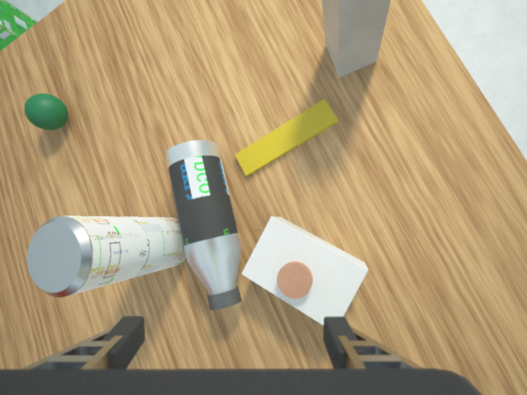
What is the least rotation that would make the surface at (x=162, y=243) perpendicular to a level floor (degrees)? 0°.
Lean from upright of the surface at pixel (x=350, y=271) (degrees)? 90°.
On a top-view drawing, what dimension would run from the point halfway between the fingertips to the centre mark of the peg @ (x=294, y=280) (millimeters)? 7 millimeters.
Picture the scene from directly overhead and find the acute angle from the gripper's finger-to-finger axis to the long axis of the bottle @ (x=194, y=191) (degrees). 75°.
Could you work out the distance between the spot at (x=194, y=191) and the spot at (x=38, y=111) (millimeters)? 228 millimeters.
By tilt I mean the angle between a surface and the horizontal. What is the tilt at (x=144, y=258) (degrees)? 90°.
